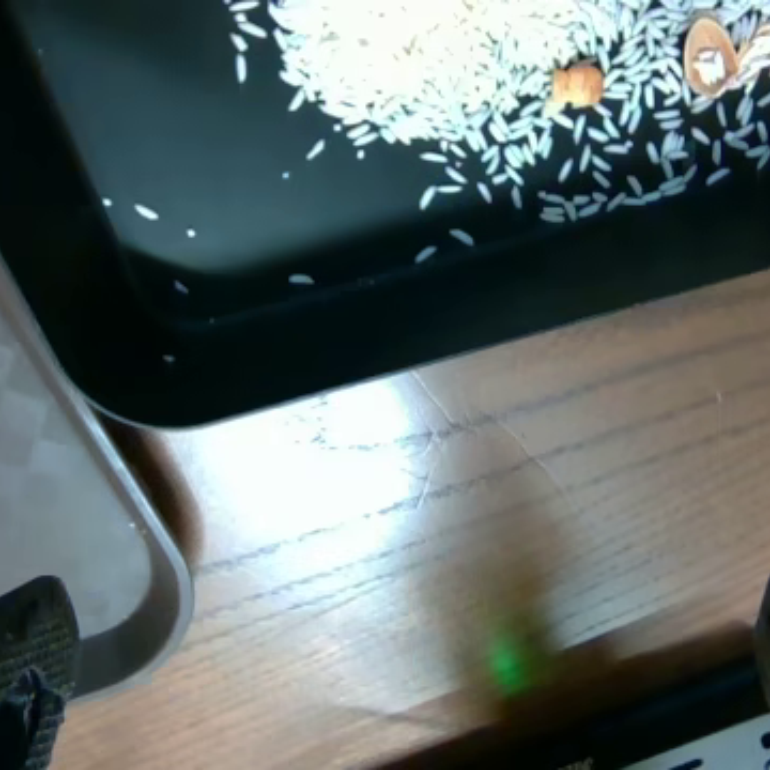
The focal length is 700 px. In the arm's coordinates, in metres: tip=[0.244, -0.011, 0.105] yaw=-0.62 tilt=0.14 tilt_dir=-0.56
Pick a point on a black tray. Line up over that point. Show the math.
Black tray: pixel (78, 99)
Where the gripper would land: (357, 398)
Offset right in the image ≈ -0.063 m
Offset up in the image ≈ 0.064 m
Image right, in the arm's axes = (cos(yaw), sin(yaw)) = (cos(-0.62), sin(-0.62)) = (0.814, -0.581)
Image up, in the arm's axes = (-sin(yaw), cos(yaw)) = (0.581, 0.814)
Move = offset right * image right + offset up * image up = -0.063 * (0.814, -0.581) + 0.064 * (0.581, 0.814) = (-0.014, 0.089) m
New position = tip + move = (0.244, -0.011) + (-0.014, 0.089) = (0.230, 0.078) m
Distance to move = sqrt((-0.014)^2 + 0.089^2) = 0.090 m
Lined up before the move (within 0.02 m)? 0.090 >= 0.02, so no
